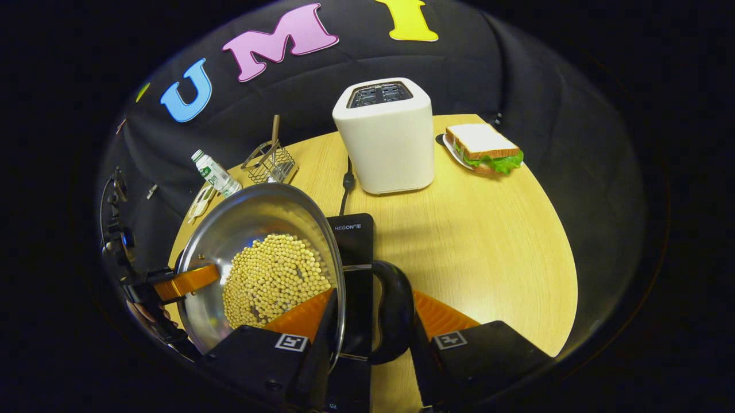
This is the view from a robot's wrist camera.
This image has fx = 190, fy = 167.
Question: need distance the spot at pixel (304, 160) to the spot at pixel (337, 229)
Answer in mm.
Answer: 327 millimetres

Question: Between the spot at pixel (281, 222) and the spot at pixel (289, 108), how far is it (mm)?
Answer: 568 millimetres

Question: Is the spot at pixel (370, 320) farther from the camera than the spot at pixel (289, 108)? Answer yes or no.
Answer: No

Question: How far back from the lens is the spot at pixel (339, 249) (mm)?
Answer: 209 millimetres

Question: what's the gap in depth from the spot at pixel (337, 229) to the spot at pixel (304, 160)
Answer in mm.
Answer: 236 millimetres

